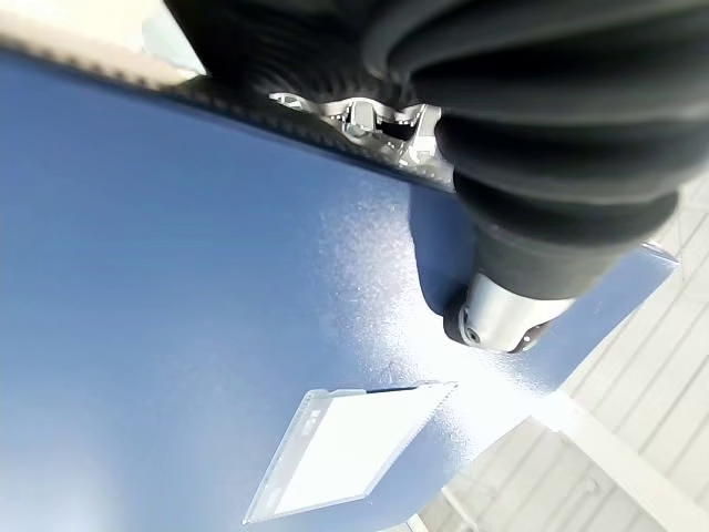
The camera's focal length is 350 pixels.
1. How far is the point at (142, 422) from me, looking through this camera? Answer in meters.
0.097 meters
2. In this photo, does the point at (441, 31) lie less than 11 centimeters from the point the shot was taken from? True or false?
true
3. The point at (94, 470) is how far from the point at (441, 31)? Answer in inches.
5.4 inches
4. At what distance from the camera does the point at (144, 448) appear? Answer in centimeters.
10.4 centimeters
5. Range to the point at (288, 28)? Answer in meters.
0.070 meters
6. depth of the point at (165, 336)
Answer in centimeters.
8.3 centimeters
